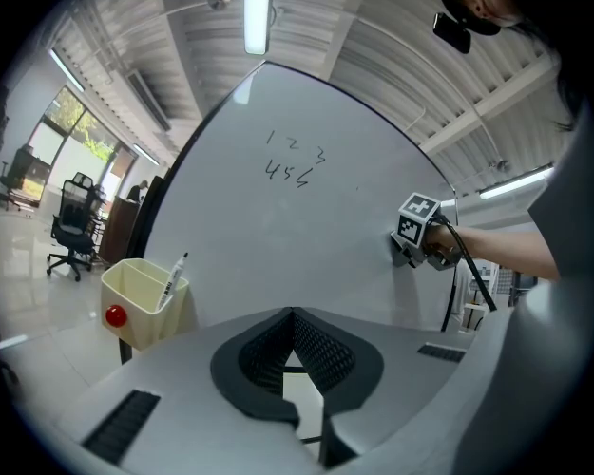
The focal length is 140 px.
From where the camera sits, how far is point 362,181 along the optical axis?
0.350 m

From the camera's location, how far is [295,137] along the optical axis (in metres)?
0.303

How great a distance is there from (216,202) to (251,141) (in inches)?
6.23

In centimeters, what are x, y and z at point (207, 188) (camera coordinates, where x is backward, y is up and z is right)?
(-23.8, 9.3, -16.9)

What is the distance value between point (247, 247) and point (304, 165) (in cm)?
21.5

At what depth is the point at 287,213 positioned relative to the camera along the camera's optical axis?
11.01 inches

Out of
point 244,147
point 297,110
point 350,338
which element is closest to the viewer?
point 350,338

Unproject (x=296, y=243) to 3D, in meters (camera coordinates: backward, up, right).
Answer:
(-0.279, -0.012, -0.002)

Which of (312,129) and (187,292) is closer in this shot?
(187,292)

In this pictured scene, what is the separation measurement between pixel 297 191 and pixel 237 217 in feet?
0.430

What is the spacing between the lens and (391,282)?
0.349m

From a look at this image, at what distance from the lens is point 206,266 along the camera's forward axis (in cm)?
22.6

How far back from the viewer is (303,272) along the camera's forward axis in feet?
0.913

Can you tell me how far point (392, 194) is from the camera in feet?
1.268

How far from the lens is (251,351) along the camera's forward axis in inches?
2.36

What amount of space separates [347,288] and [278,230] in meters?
0.199

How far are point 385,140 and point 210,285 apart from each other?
2.206ft

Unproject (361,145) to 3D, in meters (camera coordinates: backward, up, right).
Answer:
(-0.368, 0.276, 0.195)

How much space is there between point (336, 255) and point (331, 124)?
0.363 m

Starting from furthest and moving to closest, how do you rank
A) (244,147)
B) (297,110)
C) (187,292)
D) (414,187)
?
1. (414,187)
2. (297,110)
3. (244,147)
4. (187,292)

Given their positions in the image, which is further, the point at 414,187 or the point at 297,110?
the point at 414,187

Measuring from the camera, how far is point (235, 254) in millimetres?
244

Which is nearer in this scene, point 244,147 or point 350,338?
point 350,338
